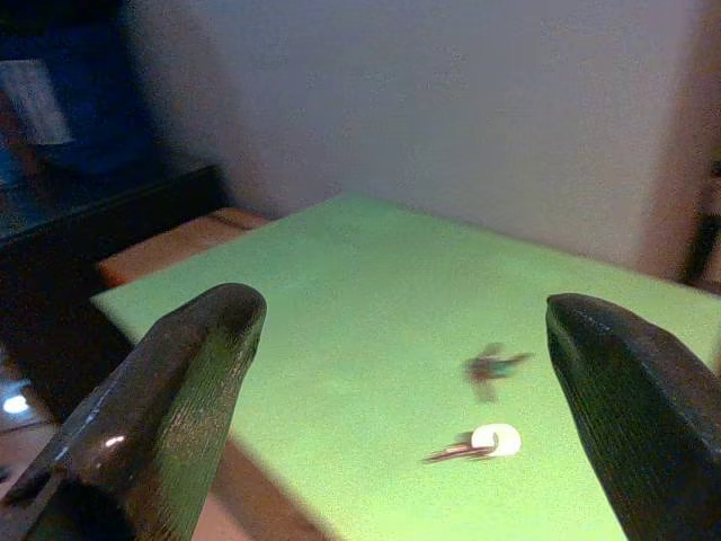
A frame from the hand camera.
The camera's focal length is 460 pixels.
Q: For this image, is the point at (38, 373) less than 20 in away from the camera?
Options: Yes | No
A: No
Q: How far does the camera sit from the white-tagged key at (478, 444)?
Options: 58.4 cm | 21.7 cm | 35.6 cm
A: 35.6 cm
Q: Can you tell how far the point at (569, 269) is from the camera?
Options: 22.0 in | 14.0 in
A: 22.0 in
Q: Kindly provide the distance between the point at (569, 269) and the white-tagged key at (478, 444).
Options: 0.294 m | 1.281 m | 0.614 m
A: 0.294 m
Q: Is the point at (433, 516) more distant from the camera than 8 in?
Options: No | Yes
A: Yes
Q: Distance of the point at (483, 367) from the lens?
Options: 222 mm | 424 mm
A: 424 mm
